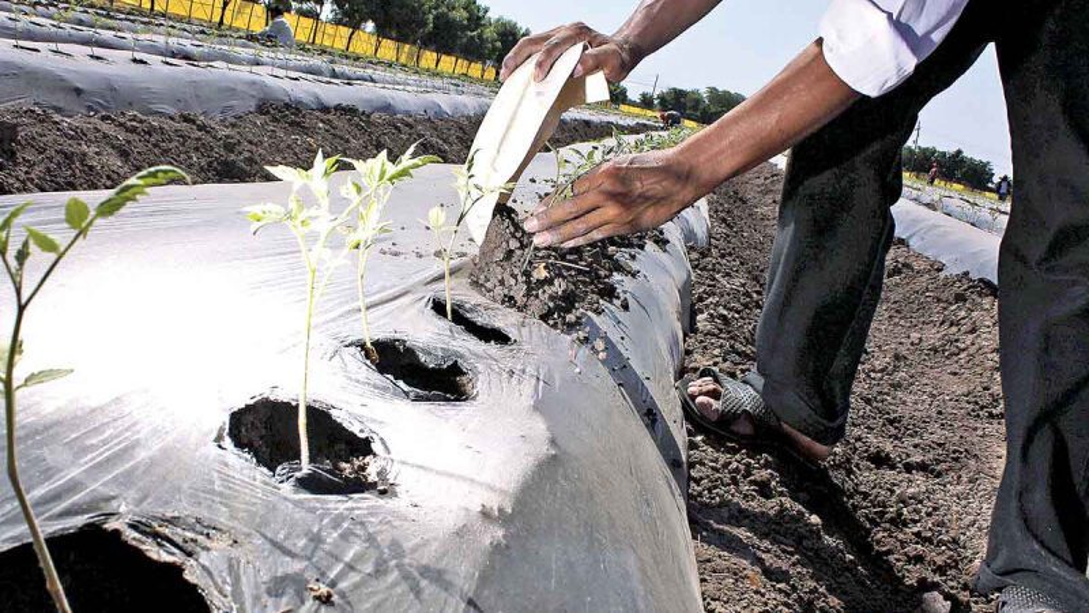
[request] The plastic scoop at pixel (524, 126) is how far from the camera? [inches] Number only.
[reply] 47
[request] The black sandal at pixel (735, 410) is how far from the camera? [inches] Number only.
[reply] 57
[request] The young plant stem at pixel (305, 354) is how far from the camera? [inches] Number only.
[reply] 34
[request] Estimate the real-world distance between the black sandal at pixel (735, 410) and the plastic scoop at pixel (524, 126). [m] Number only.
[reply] 0.48
